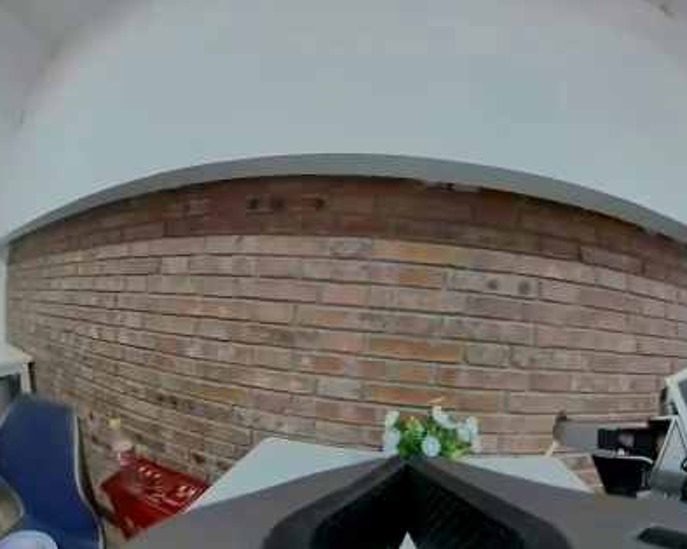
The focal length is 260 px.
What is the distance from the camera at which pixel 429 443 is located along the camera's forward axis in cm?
37.3

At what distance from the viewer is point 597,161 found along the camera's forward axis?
42.1 cm

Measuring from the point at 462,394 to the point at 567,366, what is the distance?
0.294 metres

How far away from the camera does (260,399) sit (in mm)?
652

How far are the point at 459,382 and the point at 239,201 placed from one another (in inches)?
29.79

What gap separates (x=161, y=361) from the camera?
2.448 feet

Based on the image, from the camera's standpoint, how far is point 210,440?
0.672 m

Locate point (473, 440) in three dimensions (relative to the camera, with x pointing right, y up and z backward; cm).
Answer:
(23.9, -31.0, -38.9)

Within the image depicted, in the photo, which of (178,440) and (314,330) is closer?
(314,330)

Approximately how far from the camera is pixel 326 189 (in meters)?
0.694

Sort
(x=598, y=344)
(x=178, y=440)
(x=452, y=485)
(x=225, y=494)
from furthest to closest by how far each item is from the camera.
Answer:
(x=178, y=440) > (x=598, y=344) > (x=225, y=494) > (x=452, y=485)

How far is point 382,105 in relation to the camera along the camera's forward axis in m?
0.540

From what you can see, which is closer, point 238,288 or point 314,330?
point 314,330

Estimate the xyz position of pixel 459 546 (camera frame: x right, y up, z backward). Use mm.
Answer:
(33, -85, -50)

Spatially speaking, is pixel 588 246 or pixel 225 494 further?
pixel 588 246

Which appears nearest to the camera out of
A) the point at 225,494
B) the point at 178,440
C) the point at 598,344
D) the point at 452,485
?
the point at 452,485

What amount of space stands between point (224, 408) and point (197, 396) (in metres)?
0.097

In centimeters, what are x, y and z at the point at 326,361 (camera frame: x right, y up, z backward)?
(-4.5, -21.2, -62.7)

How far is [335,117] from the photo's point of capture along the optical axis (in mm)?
559

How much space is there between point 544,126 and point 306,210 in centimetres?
59.9

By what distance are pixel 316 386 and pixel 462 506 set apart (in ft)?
2.017

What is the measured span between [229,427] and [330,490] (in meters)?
0.767

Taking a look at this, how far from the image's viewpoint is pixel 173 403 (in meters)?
0.718
